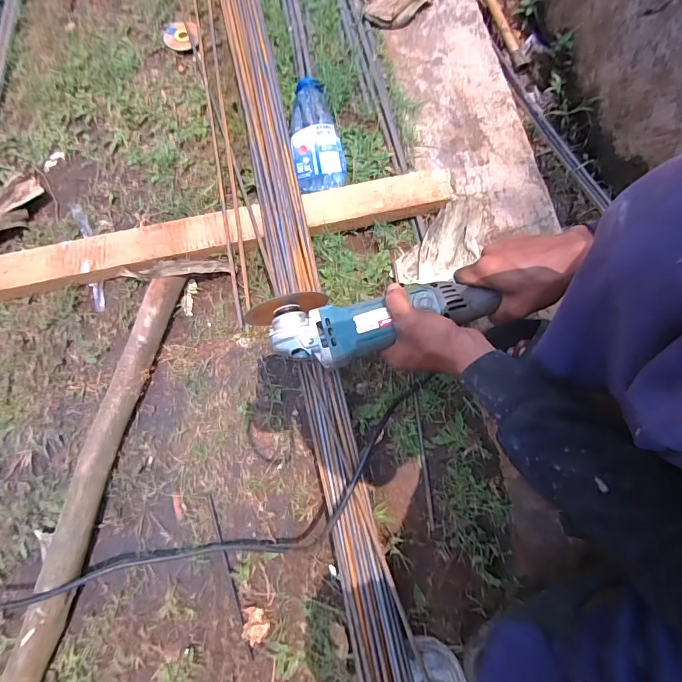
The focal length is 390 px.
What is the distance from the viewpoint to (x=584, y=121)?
113.2 cm

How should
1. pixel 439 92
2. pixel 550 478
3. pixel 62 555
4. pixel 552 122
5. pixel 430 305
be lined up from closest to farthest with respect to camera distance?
1. pixel 550 478
2. pixel 430 305
3. pixel 62 555
4. pixel 439 92
5. pixel 552 122

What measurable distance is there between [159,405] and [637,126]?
1.321 m

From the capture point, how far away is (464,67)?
62.9 cm

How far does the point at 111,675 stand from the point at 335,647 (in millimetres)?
256

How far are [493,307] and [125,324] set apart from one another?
18.90 inches

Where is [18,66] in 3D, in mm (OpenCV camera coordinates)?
(-564, -481, 623)

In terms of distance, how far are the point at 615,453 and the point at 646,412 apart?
0.140 m

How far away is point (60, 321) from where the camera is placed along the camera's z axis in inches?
21.04

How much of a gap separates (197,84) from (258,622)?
77.7 centimetres

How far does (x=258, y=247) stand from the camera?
1.803 ft

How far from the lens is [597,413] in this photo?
1.092ft

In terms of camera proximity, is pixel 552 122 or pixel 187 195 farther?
pixel 552 122

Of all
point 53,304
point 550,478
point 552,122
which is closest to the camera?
point 550,478

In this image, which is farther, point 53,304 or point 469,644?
point 53,304

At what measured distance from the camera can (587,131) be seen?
1.135 m

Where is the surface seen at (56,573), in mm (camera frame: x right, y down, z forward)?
(-320, 257, 461)

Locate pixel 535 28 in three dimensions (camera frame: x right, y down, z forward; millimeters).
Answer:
(648, -1044, 1217)

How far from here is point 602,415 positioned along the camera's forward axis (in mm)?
330

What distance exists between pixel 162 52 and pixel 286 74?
228 millimetres

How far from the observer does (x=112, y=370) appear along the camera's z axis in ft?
1.751

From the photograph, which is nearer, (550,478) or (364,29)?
(550,478)

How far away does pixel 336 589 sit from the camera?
50.1 cm
